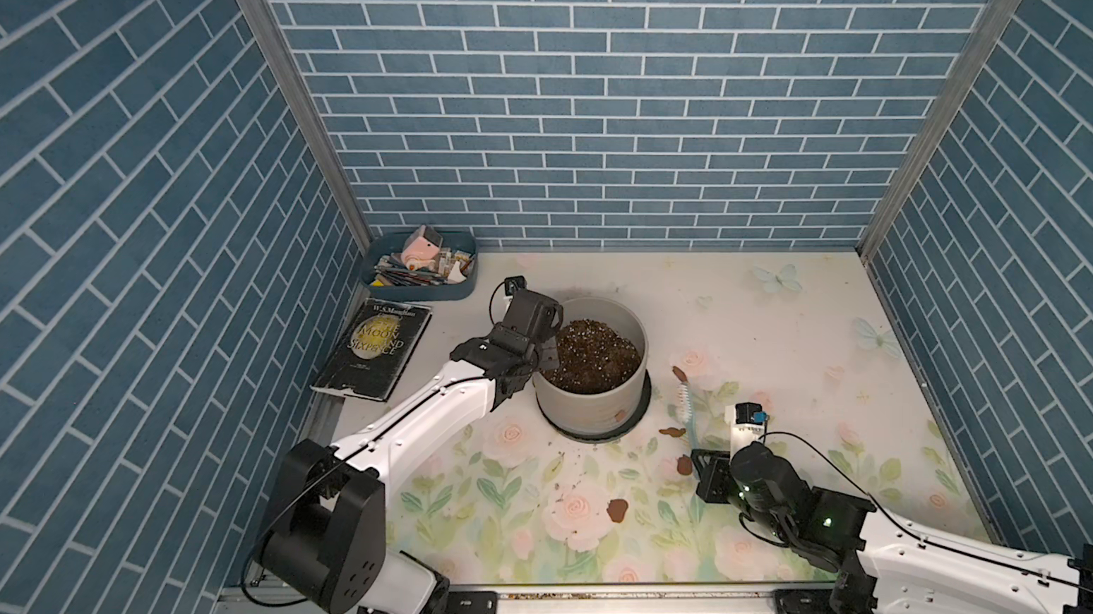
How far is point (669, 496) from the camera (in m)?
0.868
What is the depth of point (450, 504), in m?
0.861
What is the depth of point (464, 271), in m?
1.155
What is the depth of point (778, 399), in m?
0.987
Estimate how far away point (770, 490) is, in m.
0.611
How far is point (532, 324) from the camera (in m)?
0.669
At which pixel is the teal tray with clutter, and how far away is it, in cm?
(421, 264), 112.9 cm
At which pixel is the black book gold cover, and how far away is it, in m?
(365, 363), 1.012 m
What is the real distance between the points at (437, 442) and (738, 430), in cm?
42.8
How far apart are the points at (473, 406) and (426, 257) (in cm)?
65.0
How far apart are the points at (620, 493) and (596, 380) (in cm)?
19.2
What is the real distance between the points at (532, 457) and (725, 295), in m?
0.542
